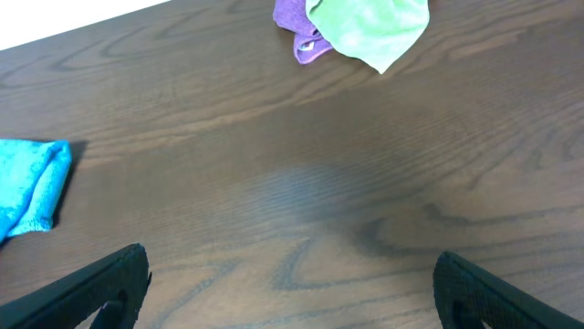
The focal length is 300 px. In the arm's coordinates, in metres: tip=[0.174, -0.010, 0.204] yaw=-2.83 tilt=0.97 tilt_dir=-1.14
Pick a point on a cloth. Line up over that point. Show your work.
Cloth: pixel (35, 163)
Spot straight below the gripper: (328, 313)
Error right in the picture ≈ -0.370 m
Error up in the picture ≈ 0.174 m
Picture right, in the arm's axes = (cos(yaw), sin(yaw)) = (cos(-2.83), sin(-2.83)) = (-0.952, -0.307)
Picture up, in the arm's axes = (-sin(yaw), cos(yaw)) = (0.307, -0.952)
Move = error right · picture right + error up · picture up = -0.370 · (-0.952, -0.307) + 0.174 · (0.307, -0.952) = (0.406, -0.052) m
New position = tip + move = (0.174, -0.010) + (0.406, -0.052) = (0.580, -0.062) m
Distance to move = √(0.406² + (-0.052)²) = 0.409 m
Lined up already (within 0.02 m)? 0.409 ≥ 0.02, so no
